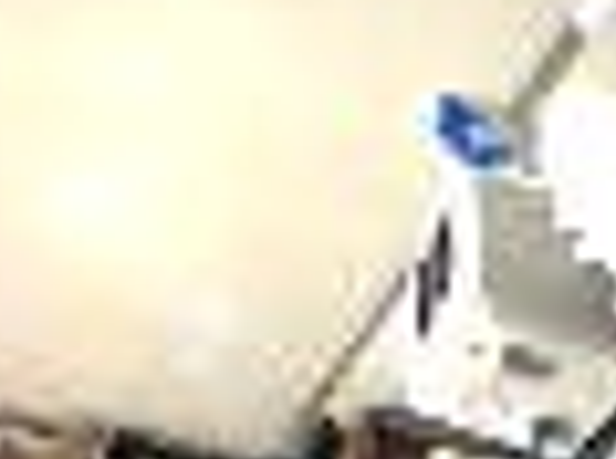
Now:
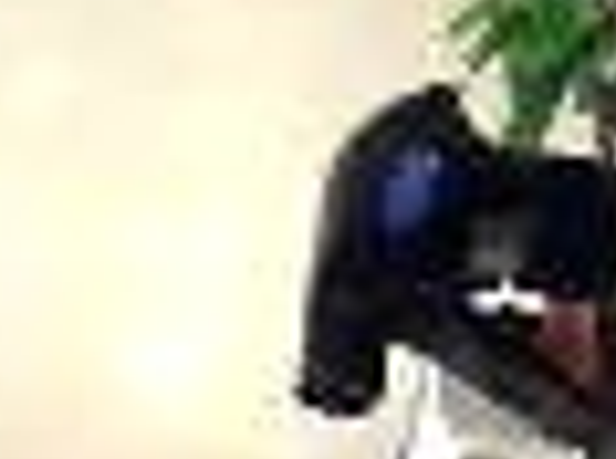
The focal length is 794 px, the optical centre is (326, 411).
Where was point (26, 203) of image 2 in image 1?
out of view
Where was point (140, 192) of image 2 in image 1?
out of view
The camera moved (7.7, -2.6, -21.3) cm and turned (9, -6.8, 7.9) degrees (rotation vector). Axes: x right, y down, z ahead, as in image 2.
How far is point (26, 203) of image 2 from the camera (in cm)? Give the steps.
In image 1: out of view, so can't triangulate
Depth by eye ~ 110.7 cm
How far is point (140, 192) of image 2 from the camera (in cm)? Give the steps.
In image 1: out of view, so can't triangulate
Depth by eye ~ 106.0 cm
